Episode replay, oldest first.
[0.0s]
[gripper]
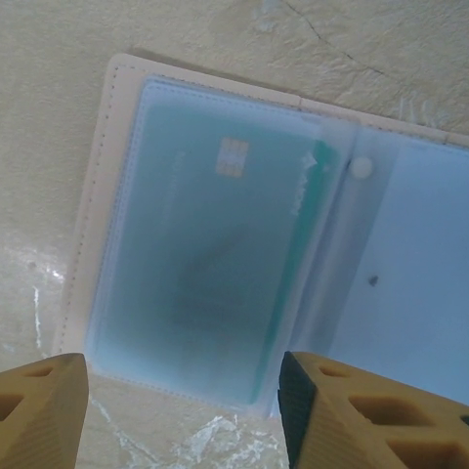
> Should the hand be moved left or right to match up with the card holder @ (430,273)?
Right.
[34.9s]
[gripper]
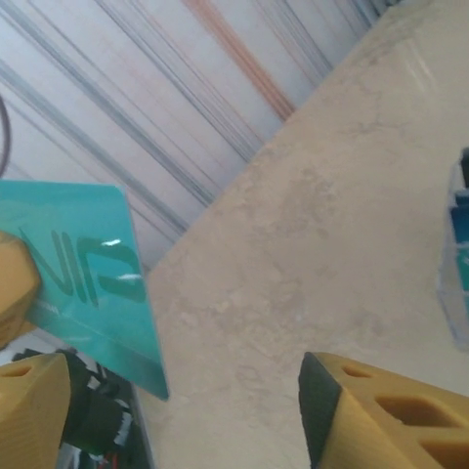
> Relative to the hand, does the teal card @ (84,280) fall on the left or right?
Left.
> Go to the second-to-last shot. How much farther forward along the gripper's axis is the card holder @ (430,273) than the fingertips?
2.9 cm.
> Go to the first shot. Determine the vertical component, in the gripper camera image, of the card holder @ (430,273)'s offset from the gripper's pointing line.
0.9 cm up.
